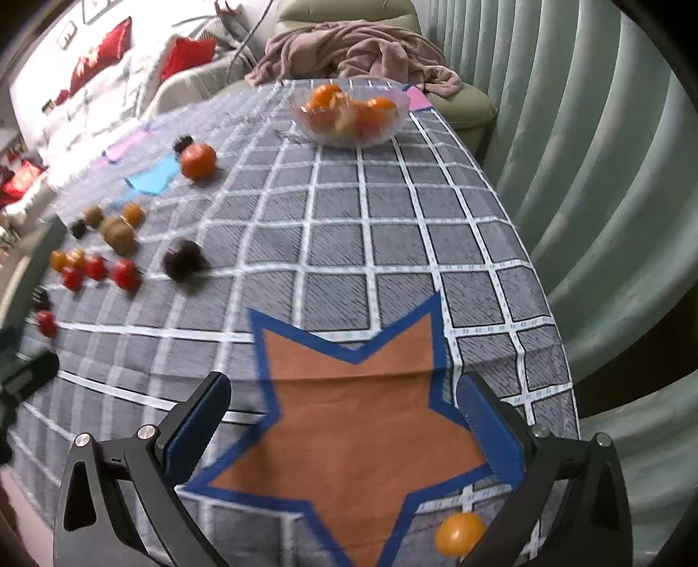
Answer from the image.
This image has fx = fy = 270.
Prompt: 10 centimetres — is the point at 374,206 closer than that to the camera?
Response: nope

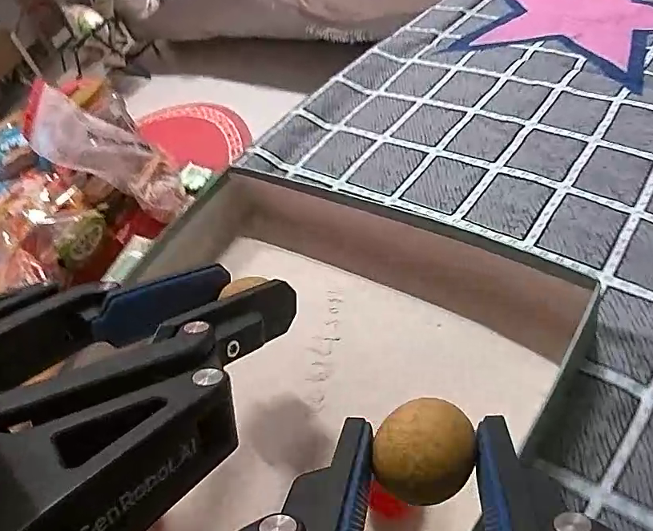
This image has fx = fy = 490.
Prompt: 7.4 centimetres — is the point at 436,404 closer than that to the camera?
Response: nope

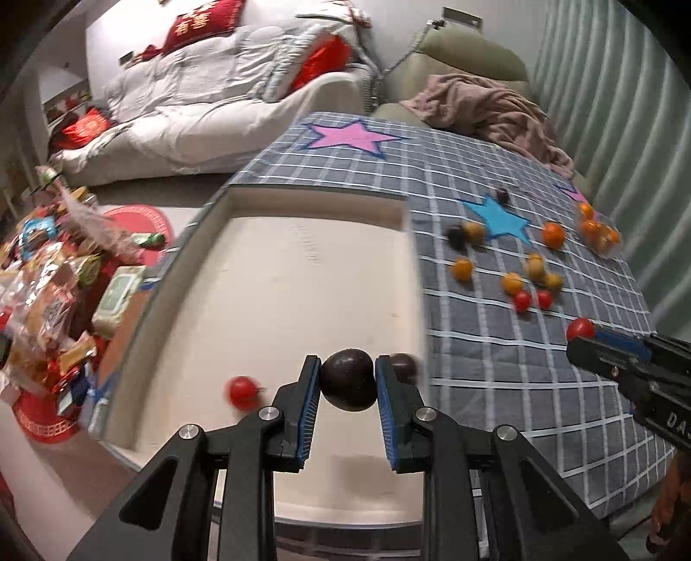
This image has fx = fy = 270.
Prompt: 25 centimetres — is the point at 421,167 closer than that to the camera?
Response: nope

